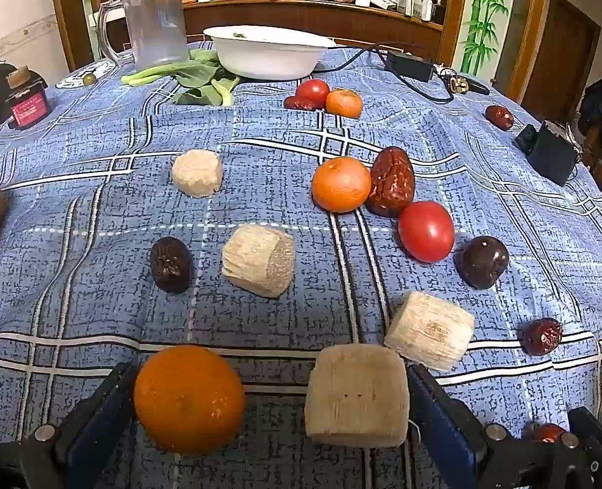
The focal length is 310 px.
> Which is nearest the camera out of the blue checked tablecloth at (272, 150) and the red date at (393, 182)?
The red date.
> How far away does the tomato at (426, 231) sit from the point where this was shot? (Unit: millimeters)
138 mm.
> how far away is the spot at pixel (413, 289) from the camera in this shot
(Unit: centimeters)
14.0 cm.
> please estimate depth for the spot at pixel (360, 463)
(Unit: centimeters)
8.7 cm.
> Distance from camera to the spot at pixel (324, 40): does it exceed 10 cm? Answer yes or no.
Yes.
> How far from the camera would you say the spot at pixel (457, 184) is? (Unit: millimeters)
195 mm.
